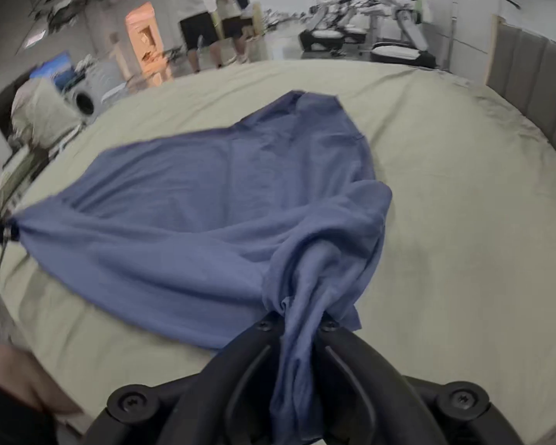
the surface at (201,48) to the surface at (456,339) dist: 332 cm.
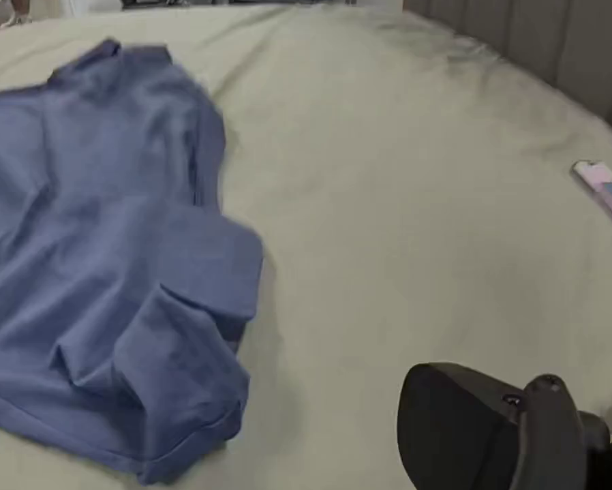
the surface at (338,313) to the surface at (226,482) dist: 12 cm.
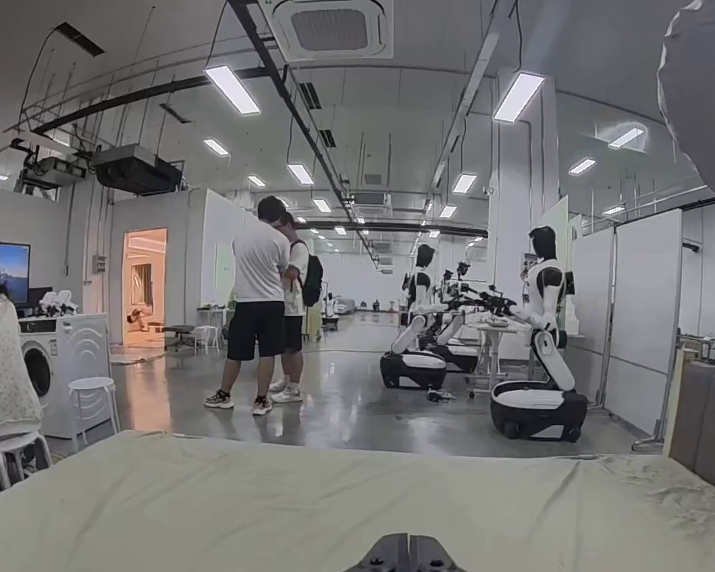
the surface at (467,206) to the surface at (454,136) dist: 176 cm.
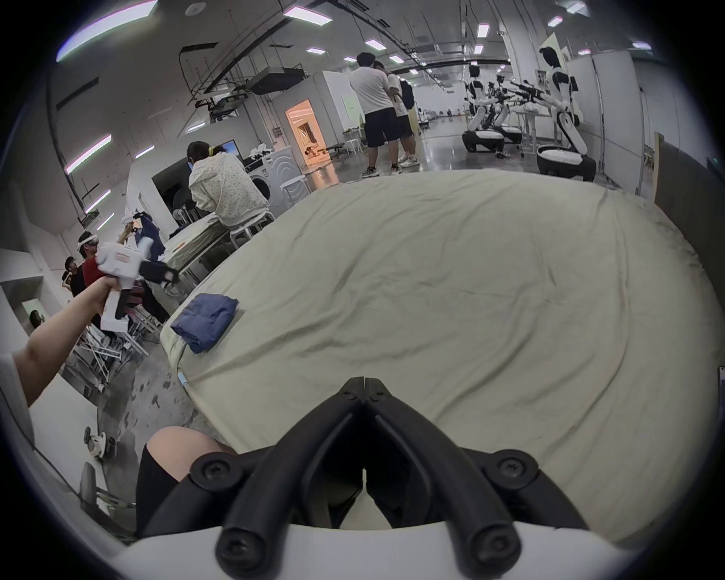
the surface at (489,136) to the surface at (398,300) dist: 383 cm.
